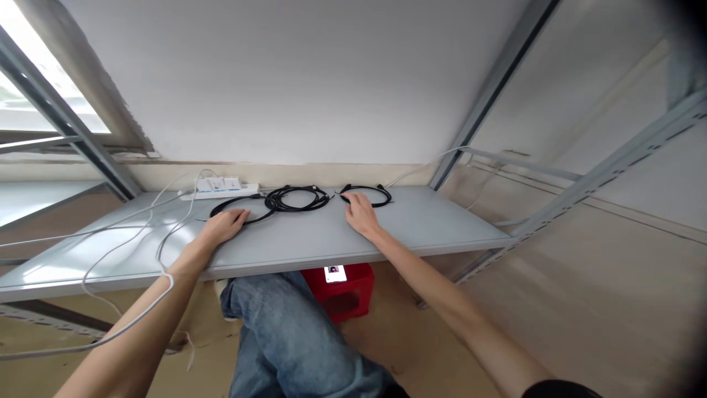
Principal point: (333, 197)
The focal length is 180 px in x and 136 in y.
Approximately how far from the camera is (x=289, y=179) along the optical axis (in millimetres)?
663

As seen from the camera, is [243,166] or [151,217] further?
[243,166]

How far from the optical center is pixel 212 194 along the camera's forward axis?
572 millimetres

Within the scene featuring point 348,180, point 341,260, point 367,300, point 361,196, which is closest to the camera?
point 341,260

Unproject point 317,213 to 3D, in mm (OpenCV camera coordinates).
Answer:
(-46, 61, 519)

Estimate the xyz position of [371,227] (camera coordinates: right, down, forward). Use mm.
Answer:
(90, 91, 416)

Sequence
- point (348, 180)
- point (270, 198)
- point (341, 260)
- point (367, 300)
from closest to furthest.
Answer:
point (341, 260) < point (270, 198) < point (348, 180) < point (367, 300)

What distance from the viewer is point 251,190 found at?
0.603m

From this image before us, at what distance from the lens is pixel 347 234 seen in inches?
17.22

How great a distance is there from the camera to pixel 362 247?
0.406m

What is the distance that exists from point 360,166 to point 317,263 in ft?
1.573

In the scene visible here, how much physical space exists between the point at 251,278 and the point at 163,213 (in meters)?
0.356

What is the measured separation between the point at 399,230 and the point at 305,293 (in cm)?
33.4

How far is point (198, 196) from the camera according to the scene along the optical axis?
56.1 centimetres

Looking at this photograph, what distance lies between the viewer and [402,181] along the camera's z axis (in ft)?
2.414

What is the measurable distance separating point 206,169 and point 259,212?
24.6cm

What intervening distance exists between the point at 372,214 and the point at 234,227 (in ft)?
1.087

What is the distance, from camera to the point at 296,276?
485 millimetres

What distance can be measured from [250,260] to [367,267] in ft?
1.526

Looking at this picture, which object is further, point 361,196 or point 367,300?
point 367,300

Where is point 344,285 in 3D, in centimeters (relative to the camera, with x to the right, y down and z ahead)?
(4.2, 41.6, 62.9)

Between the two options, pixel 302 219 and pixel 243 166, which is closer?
pixel 302 219

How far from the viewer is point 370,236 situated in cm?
40.8
